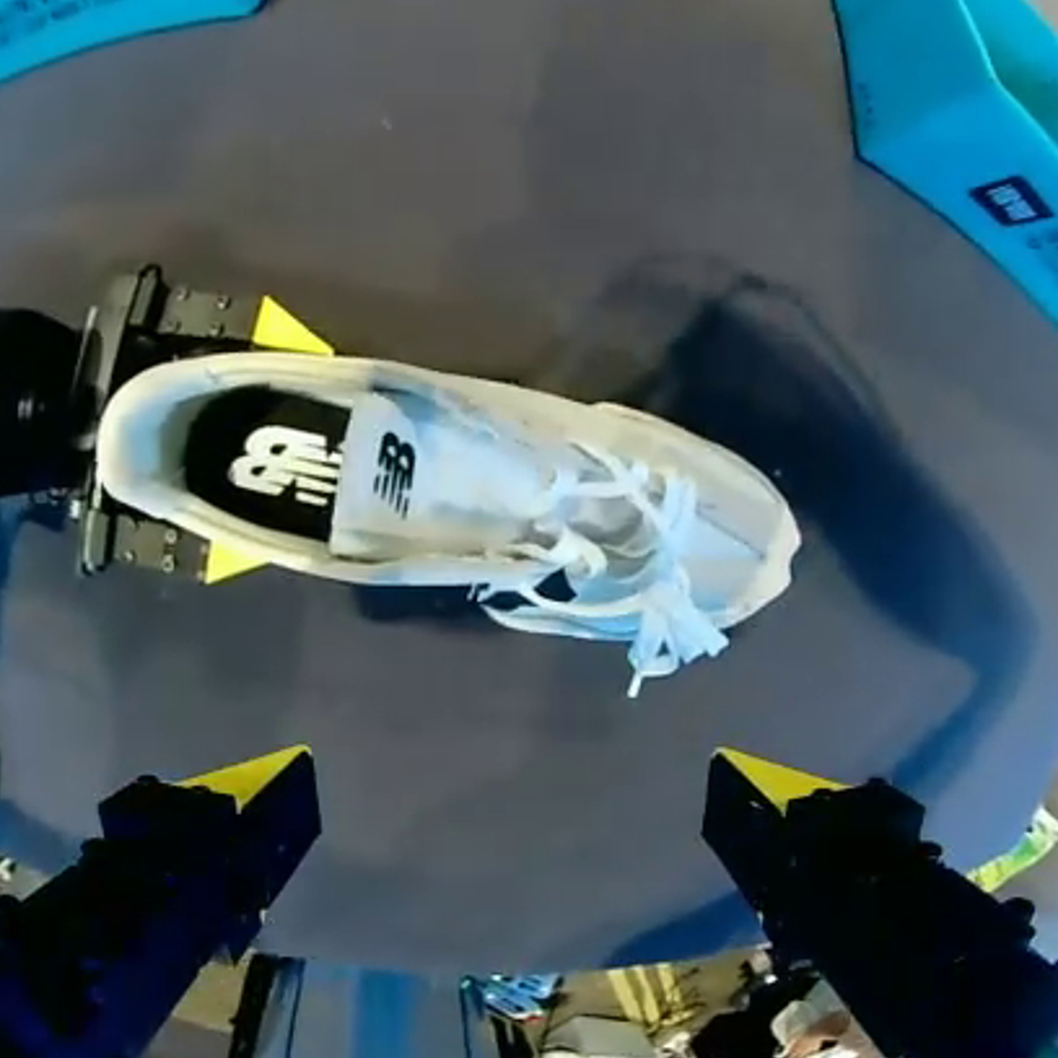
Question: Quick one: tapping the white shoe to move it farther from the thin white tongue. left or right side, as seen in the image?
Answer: right

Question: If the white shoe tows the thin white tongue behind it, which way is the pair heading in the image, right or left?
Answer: left

